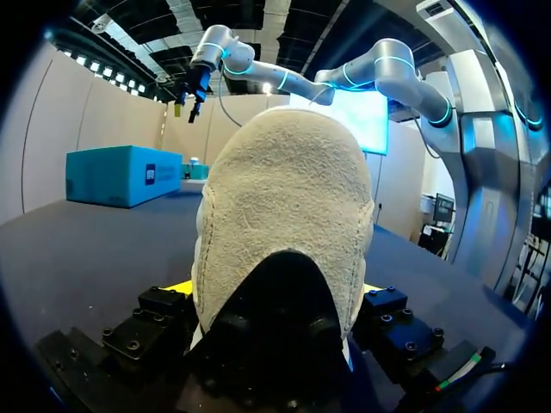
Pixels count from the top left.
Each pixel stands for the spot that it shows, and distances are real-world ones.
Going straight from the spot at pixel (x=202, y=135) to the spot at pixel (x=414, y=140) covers 308 cm.
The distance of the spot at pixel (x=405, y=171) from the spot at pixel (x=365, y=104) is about 134 cm.
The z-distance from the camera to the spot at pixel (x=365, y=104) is 134 cm.
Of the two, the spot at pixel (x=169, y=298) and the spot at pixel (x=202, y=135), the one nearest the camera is the spot at pixel (x=169, y=298).
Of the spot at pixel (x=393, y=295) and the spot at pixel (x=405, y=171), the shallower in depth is the spot at pixel (x=393, y=295).
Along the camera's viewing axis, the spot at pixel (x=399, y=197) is 216 cm out.
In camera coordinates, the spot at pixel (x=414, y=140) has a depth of 195 cm.
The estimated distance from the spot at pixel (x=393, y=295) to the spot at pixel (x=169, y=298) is 10 cm.
